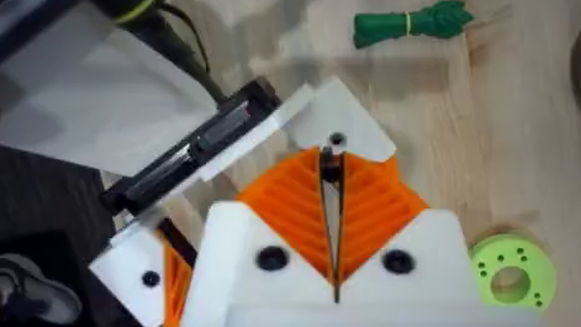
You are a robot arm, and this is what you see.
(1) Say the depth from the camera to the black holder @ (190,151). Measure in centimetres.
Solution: Approximately 23.2cm
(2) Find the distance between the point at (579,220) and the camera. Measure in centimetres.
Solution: Approximately 41.7cm
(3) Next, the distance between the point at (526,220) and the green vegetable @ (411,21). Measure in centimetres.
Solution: Approximately 22.1cm
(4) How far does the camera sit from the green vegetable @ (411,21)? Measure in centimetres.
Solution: Approximately 36.9cm
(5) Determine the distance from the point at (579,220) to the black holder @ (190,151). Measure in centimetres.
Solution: Approximately 38.1cm
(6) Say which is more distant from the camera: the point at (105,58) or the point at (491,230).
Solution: The point at (491,230)
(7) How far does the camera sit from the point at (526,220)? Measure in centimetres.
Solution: Approximately 42.1cm
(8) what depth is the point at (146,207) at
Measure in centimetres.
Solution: Approximately 25.4cm
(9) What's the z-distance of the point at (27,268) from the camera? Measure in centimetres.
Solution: Approximately 139.9cm
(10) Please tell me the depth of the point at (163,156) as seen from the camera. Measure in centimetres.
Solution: Approximately 23.4cm
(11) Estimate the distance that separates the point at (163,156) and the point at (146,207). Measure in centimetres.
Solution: Approximately 3.7cm
